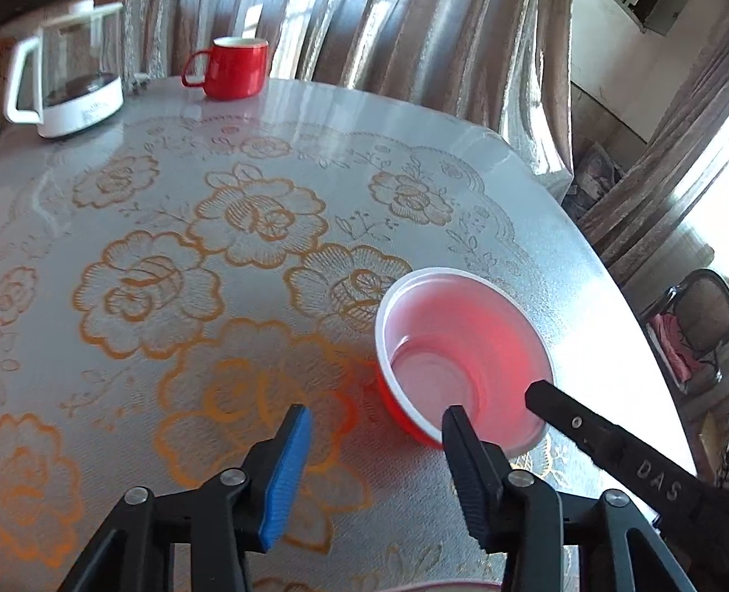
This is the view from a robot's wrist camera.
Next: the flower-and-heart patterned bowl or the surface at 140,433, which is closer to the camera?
I can't see the flower-and-heart patterned bowl here.
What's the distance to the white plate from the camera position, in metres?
I can't tell, because I don't see any white plate.
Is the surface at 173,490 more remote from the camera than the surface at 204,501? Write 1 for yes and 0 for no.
1
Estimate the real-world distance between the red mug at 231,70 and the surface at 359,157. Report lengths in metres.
0.228 metres
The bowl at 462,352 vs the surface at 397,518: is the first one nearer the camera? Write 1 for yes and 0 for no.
0
